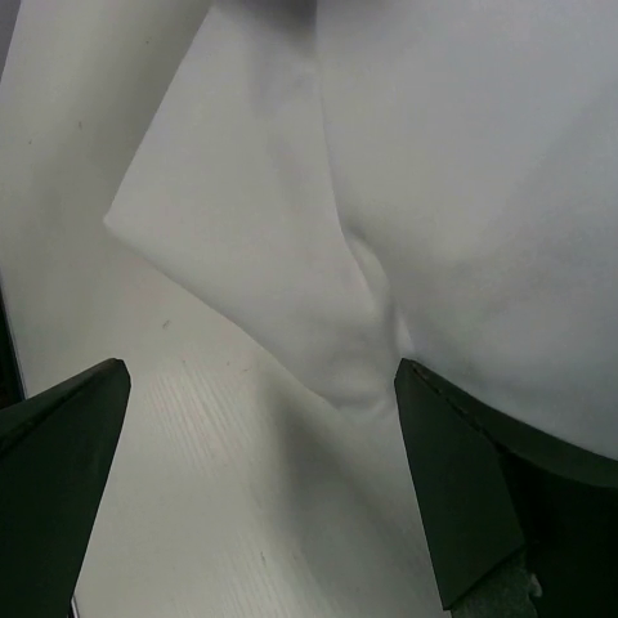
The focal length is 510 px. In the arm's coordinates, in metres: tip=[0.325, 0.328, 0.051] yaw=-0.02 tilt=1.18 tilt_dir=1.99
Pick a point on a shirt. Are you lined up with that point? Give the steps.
Shirt: at (489, 168)
Spot straight below the gripper: (329, 372)
Gap right in the picture ≈ 0.055 m
Gap up in the picture ≈ 0.056 m
Picture right, in the arm's axes = (cos(yaw), sin(yaw)) = (cos(-0.02), sin(-0.02)) = (1.000, -0.020)
Picture up, in the arm's axes = (-sin(yaw), cos(yaw)) = (0.020, 1.000)
Move = gap right × picture right + gap up × picture up = 0.055 × (1.000, -0.020) + 0.056 × (0.020, 1.000) = (0.056, 0.055) m
Goal = tip + move = (0.325, 0.328) + (0.056, 0.055) = (0.381, 0.383) m
Length of the move = √(0.056² + 0.055²) = 0.078 m
Lined up (within 0.02 m)? 0.078 ≥ 0.02, so no
